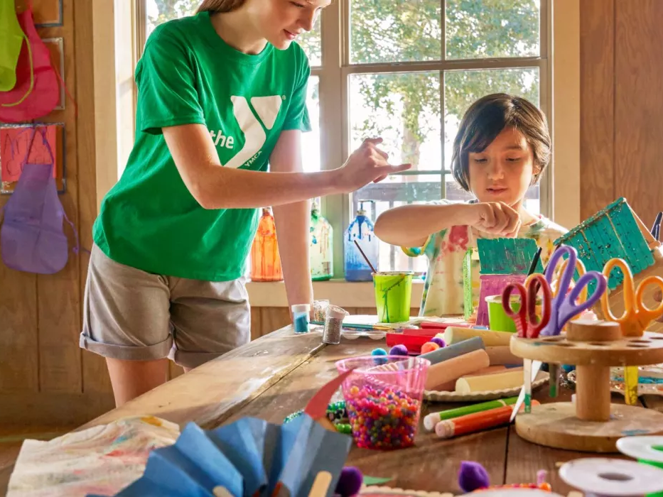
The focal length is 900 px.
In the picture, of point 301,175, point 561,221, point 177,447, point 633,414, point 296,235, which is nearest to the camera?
point 177,447

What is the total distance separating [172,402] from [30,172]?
8.62ft

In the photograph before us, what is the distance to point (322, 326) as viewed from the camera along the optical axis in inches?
76.4

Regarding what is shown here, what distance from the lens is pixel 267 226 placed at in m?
3.52

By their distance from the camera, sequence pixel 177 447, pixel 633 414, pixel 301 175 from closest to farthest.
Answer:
pixel 177 447
pixel 633 414
pixel 301 175

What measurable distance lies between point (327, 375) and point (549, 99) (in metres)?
2.25

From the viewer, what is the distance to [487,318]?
63.0 inches

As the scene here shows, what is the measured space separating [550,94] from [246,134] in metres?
1.74

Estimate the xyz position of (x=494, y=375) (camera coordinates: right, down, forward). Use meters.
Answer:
(0.21, 0.17, 1.17)

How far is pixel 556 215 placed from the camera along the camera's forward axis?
3.19m

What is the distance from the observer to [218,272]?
73.8 inches

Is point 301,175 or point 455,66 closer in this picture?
point 301,175

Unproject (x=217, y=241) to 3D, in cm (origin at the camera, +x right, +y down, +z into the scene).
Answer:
(-24, -1, 188)

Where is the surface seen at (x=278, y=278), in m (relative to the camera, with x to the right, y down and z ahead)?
(-0.20, 0.12, 3.47)

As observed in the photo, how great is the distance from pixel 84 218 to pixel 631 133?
6.87ft

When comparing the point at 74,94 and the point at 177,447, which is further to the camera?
the point at 74,94

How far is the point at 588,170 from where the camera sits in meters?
3.18

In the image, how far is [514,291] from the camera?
55.0 inches

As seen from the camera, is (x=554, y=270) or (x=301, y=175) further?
(x=301, y=175)

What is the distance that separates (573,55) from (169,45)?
1848 millimetres

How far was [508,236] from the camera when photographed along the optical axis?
184cm

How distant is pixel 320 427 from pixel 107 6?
3.10 metres

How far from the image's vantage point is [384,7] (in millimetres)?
3406
